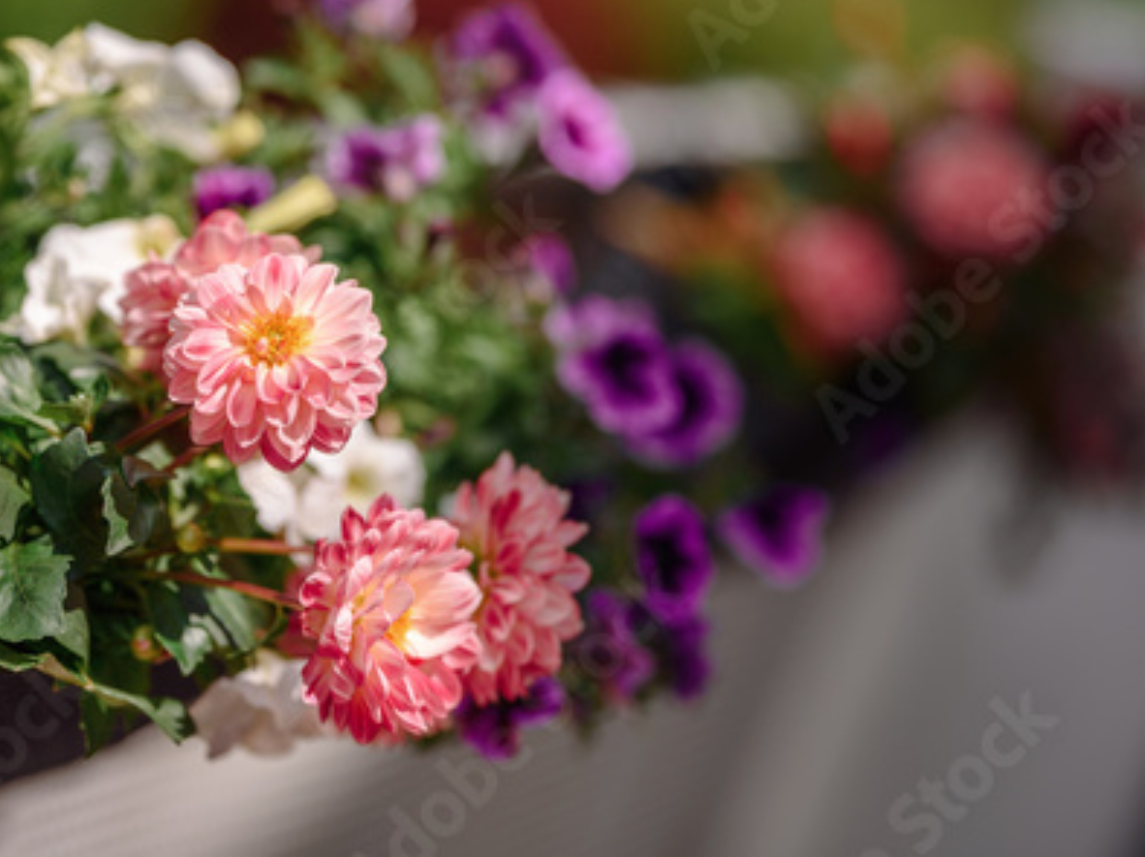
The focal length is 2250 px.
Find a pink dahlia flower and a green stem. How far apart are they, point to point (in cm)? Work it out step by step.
Pink dahlia flower: pixel (521, 576), depth ≈ 68.8 cm
Green stem: pixel (228, 585), depth ≈ 68.0 cm
Offset in the image plane ≈ 8.9 cm
Depth offset = 68.8 - 68.0 = 0.8 cm
Total distance = √(offset in the image plane² + depth offset²) = √(8.9² + 0.8²) = 8.9 cm
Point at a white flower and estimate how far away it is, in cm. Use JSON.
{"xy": [140, 82], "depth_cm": 82.8}
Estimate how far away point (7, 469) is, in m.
0.660
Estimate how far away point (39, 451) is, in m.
0.666
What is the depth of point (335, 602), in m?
0.640
